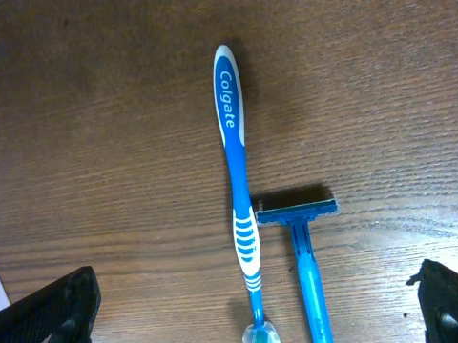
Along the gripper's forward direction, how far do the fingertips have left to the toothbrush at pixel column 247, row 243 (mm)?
58mm from the fingertips.
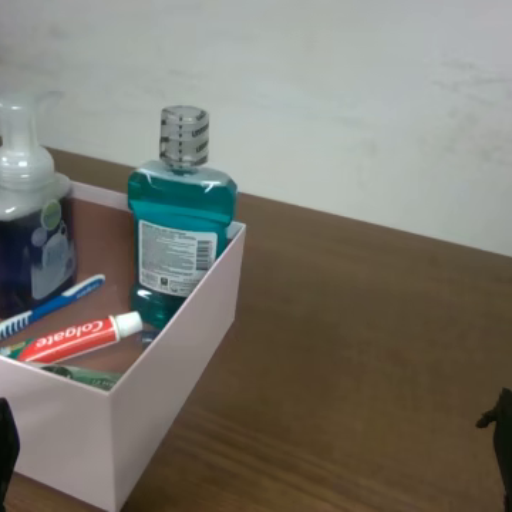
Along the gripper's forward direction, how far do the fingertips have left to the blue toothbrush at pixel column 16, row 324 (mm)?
227mm from the fingertips.
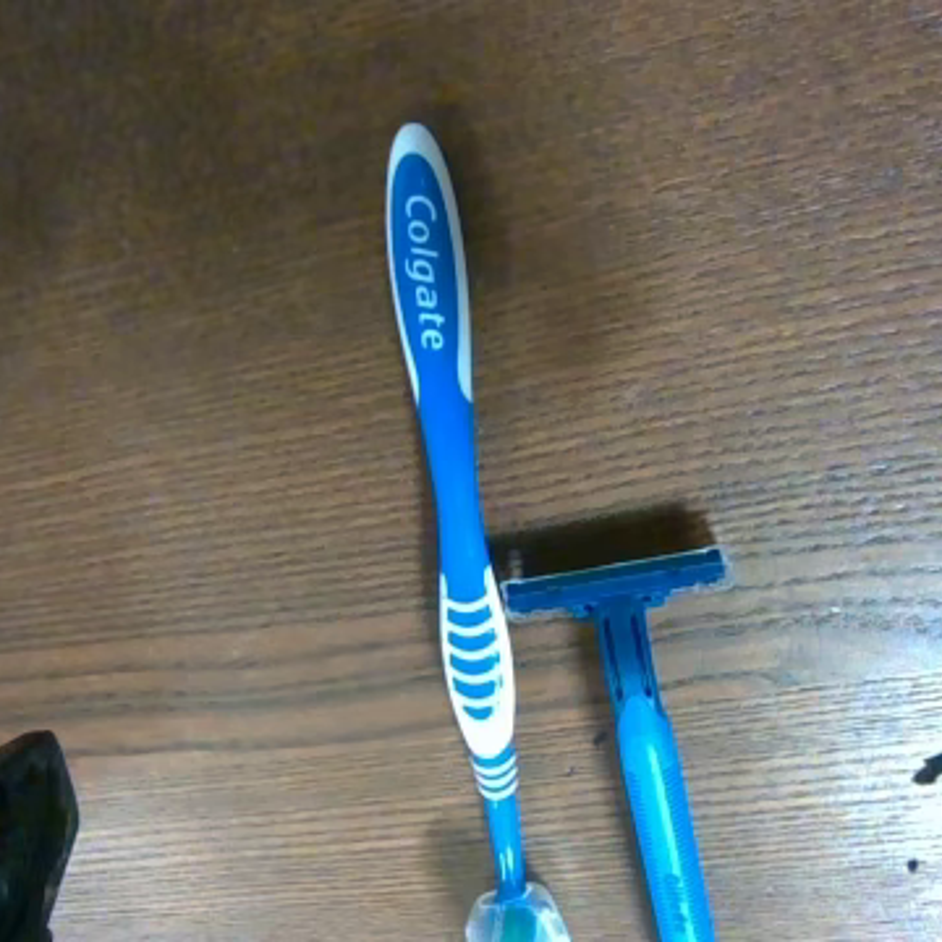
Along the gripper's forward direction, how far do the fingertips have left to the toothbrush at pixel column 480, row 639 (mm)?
60mm from the fingertips.
